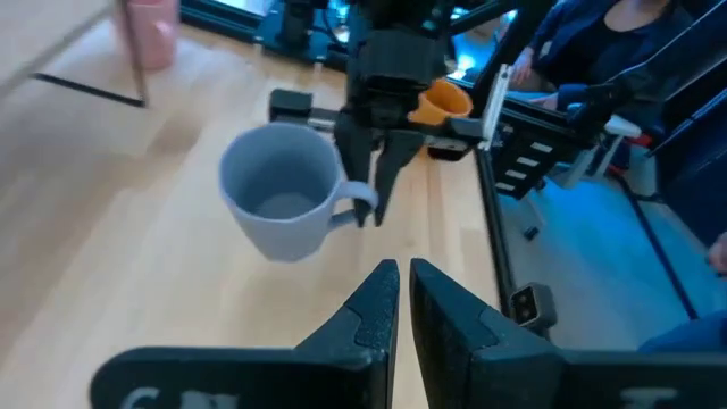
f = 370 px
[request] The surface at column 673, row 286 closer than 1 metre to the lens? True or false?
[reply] False
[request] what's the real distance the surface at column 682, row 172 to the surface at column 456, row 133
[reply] 2.65 metres
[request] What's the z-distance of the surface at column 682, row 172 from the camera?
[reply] 2.22 metres
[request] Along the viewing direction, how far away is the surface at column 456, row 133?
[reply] 0.32 metres
